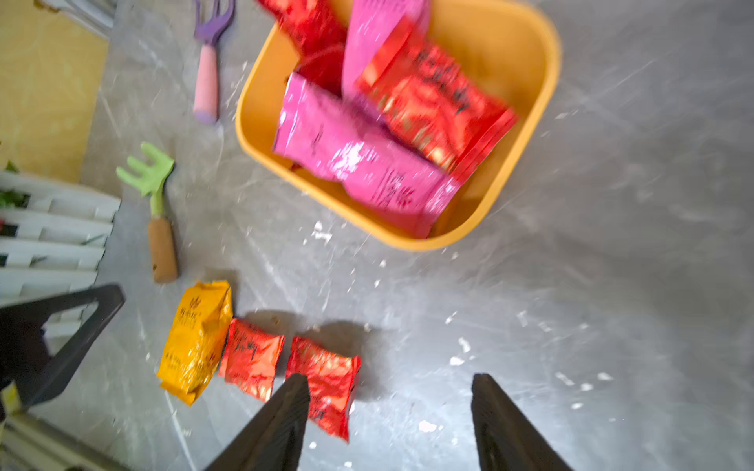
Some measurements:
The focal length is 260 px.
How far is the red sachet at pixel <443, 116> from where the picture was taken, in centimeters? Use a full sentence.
The depth of the red sachet at pixel <443, 116> is 17.0 centimeters.

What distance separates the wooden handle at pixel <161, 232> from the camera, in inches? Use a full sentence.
The distance from the camera to the wooden handle at pixel <161, 232> is 13.4 inches.

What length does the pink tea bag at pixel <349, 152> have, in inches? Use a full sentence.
The real-world length of the pink tea bag at pixel <349, 152> comes to approximately 5.5 inches.

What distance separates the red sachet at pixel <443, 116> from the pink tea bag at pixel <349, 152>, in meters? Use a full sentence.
Between the red sachet at pixel <443, 116> and the pink tea bag at pixel <349, 152>, the distance is 0.066 meters.

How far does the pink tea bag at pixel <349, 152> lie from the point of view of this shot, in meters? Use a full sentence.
Along the camera's viewing axis, the pink tea bag at pixel <349, 152> is 0.184 meters out.

